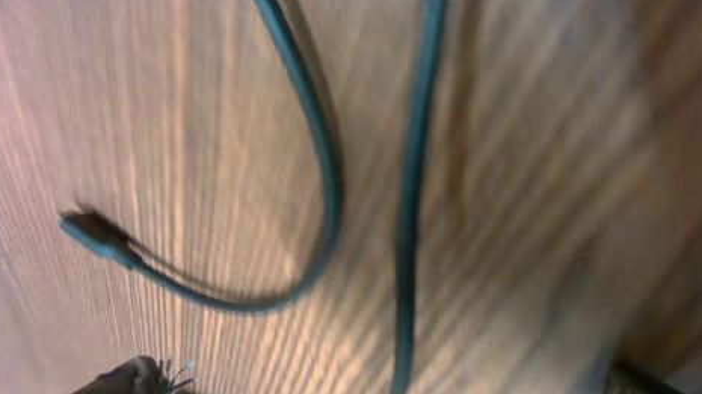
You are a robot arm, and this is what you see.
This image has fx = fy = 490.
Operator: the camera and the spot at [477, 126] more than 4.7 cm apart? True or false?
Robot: True.
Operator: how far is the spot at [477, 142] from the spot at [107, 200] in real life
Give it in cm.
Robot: 14.7 cm.
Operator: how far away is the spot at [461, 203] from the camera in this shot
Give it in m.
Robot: 0.098 m.
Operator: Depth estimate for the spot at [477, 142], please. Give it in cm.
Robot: 9.0 cm.
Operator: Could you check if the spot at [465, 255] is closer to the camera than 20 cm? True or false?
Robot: True.
